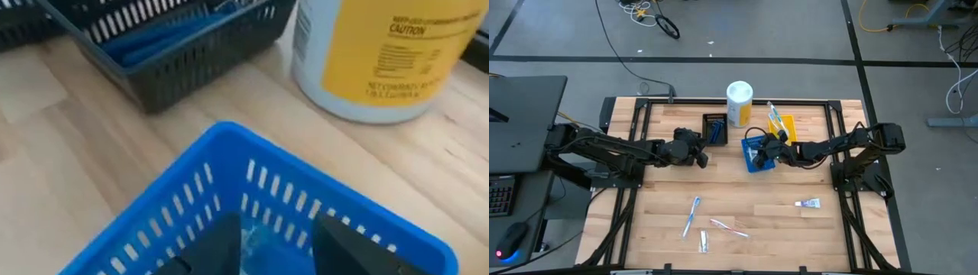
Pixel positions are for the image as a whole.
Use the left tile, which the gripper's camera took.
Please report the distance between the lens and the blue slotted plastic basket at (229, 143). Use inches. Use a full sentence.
The z-distance from the camera to the blue slotted plastic basket at (229, 143) is 6.5 inches.
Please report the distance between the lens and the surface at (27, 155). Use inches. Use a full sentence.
The z-distance from the camera to the surface at (27, 155) is 8.8 inches.
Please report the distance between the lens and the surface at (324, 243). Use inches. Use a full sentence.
The z-distance from the camera to the surface at (324, 243) is 3.6 inches.
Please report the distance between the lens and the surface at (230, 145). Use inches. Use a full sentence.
The z-distance from the camera to the surface at (230, 145) is 6.5 inches.
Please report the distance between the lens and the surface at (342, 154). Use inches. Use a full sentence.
The z-distance from the camera to the surface at (342, 154) is 9.0 inches.
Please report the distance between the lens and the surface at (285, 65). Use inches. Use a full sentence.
The z-distance from the camera to the surface at (285, 65) is 11.0 inches.
